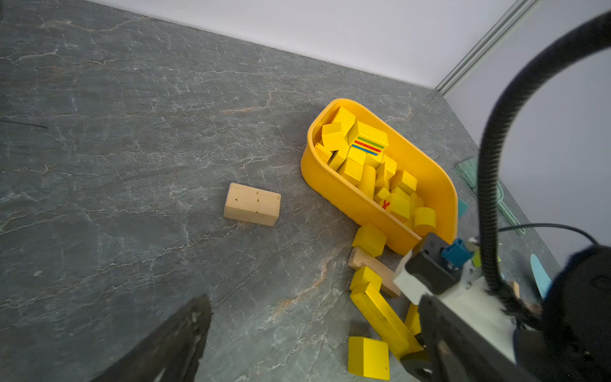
[INFO] gripper lateral delta to the yellow block located at (368,352) (centimeters; count right as positive): 5.9
[INFO] Wrist image vertical direction from the gripper's centerline for the yellow block located at (368,352): down
[INFO] required lateral move for the yellow-orange oval plastic tub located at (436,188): right
[INFO] claw tip to the yellow cylinder located at (370,170) distance (centimeters): 27.5
[INFO] end effector lateral offset to the yellow cube located at (351,170) (centimeters; positive means right): 6.5
[INFO] forward distance from the jaw tips along the approach axis to the yellow cube located at (351,170) (centimeters): 23.9
